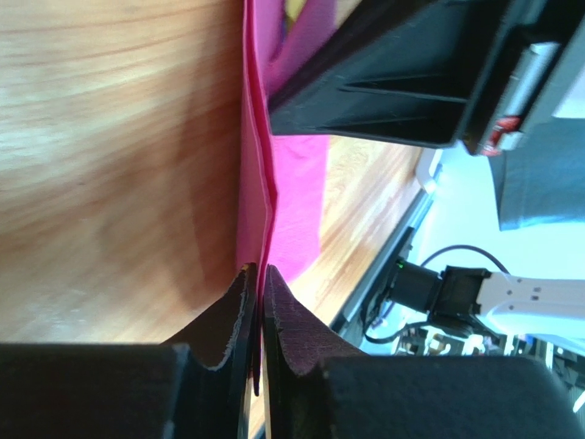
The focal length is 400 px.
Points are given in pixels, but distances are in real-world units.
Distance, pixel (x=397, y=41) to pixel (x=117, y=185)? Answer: Taking depth into account, pixel (x=397, y=41) and pixel (x=117, y=185) are 10.9cm apart.
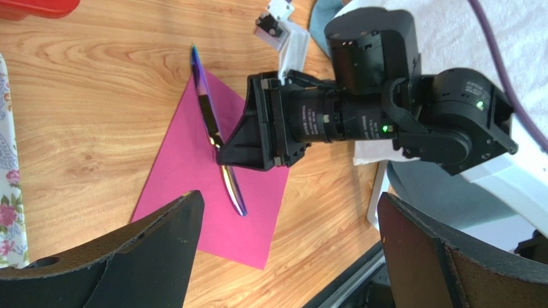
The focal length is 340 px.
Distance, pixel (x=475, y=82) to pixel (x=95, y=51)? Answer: Taking depth into account, pixel (x=475, y=82) and pixel (x=95, y=51) are 34.0cm apart.
